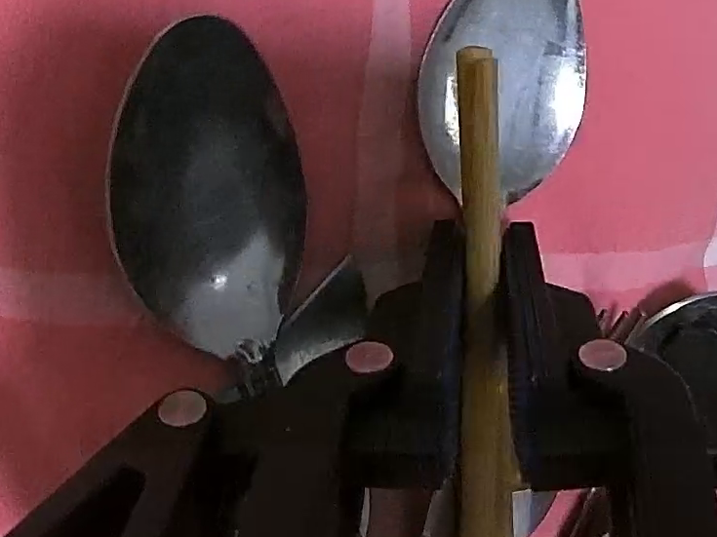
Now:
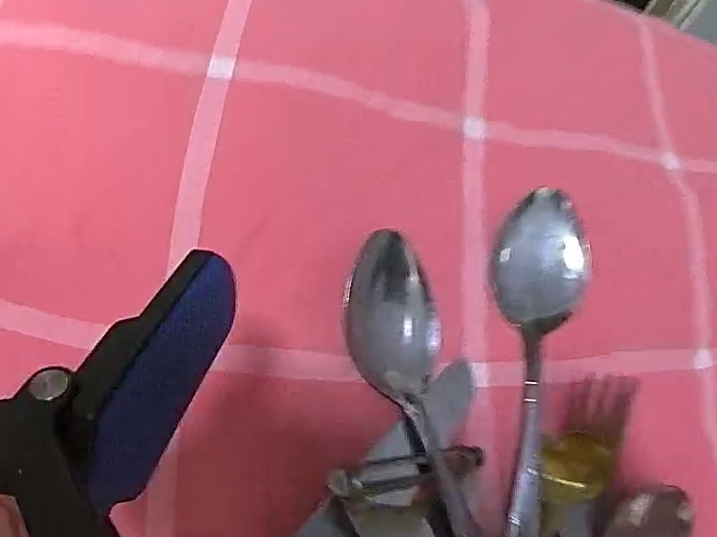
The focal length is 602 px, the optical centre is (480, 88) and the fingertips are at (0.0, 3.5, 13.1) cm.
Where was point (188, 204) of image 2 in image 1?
out of view
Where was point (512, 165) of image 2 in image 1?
out of view
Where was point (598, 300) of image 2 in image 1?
[592, 143]
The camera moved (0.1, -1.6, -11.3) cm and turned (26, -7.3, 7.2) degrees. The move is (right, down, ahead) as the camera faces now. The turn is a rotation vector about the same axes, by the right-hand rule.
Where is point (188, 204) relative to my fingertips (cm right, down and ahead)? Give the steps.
Same point in image 1: out of view, so can't triangulate
Estimated depth ≈ 18.3 cm
Right of the camera ≈ -9.8 cm
Down from the camera ≈ 3.9 cm
Offset = (right, down, depth) − fingertips = (-9.8, 3.9, 18.3) − (0.0, 3.5, 13.1) = (-9.8, 0.4, 5.2) cm
Between the fingers? no
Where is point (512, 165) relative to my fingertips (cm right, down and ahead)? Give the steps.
Same point in image 1: out of view, so can't triangulate
Estimated depth ≈ 25.2 cm
Right of the camera = (x − centre x) × depth ÷ focal length = (512 − 480) × 25.2 ÷ 602 = 1.3 cm
Down from the camera = (y − centre y) × depth ÷ focal length = (165 − 88) × 25.2 ÷ 602 = 3.2 cm
Offset = (right, down, depth) − fingertips = (1.3, 3.2, 25.2) − (0.0, 3.5, 13.1) = (1.3, -0.3, 12.1) cm
Between the fingers? no
